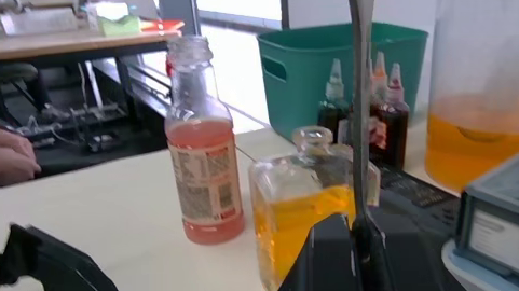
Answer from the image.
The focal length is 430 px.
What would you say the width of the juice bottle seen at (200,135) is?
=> It measures about 2.3 inches.
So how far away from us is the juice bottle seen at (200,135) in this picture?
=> 14.7 inches or so.
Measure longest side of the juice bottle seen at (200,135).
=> 7.5 inches, roughly.
